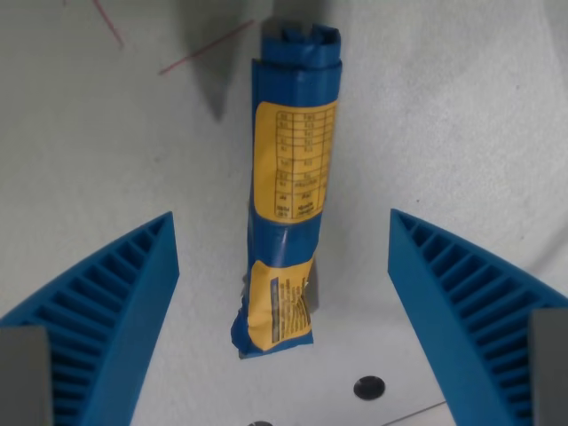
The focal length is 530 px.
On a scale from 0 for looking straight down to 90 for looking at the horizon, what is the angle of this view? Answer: Around 25°
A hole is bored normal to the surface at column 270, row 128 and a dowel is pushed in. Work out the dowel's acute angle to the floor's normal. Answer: Around 41°
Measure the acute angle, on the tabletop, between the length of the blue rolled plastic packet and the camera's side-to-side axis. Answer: Around 87°
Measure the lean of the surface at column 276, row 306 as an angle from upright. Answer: Around 80°
